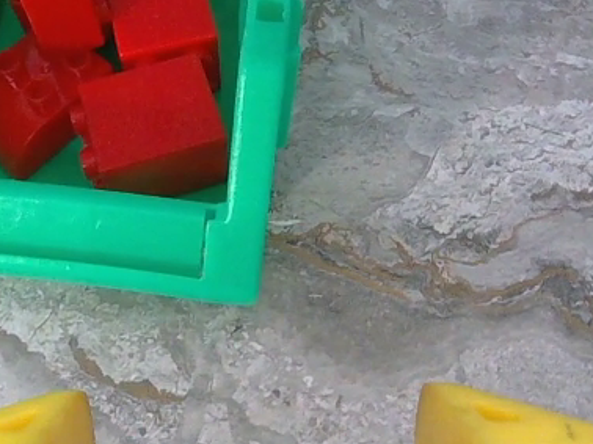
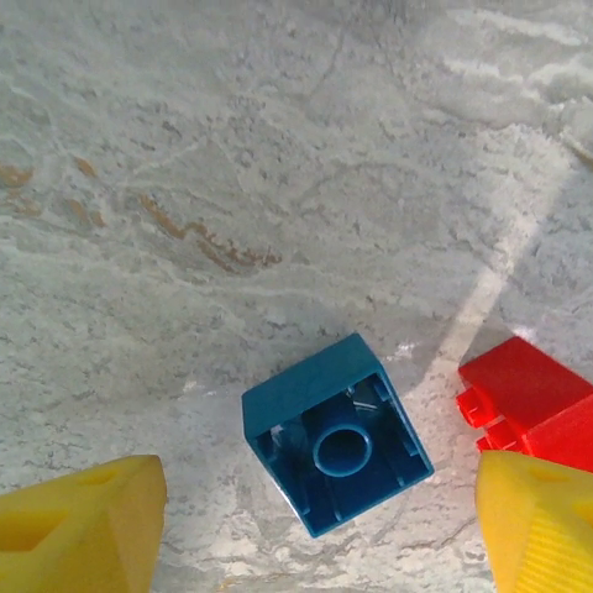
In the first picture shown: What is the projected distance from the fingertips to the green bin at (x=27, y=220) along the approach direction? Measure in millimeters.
The green bin at (x=27, y=220) is 72 millimeters ahead.
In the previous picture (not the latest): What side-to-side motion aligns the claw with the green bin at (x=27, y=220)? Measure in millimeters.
For the green bin at (x=27, y=220): 59 millimeters left.
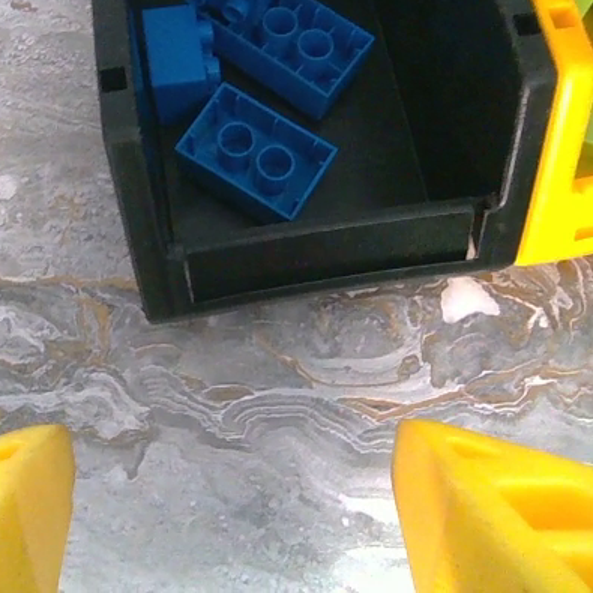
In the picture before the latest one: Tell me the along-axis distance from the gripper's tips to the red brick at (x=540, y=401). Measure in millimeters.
I'd say 17 millimeters.
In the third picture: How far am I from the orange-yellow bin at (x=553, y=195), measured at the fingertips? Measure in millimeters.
Around 134 millimeters, I'd say.
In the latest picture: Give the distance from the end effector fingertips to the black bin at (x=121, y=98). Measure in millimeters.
Something like 94 millimeters.
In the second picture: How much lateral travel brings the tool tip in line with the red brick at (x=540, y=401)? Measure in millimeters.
Just about 49 millimeters right.
